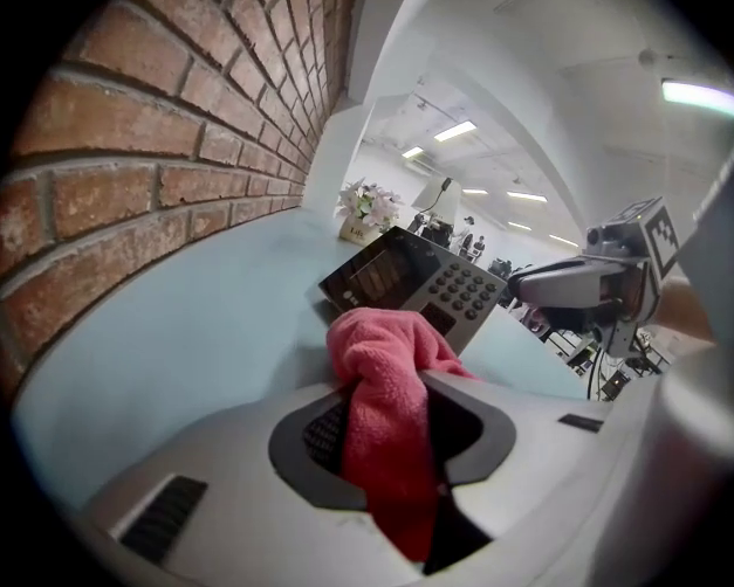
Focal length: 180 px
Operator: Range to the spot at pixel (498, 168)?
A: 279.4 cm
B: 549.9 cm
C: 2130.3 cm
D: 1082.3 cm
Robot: A
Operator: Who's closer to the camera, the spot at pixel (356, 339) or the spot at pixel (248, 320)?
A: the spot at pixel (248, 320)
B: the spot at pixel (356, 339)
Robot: B
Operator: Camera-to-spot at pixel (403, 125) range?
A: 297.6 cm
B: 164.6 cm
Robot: A
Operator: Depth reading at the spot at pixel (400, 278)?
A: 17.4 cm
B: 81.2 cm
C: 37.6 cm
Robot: A
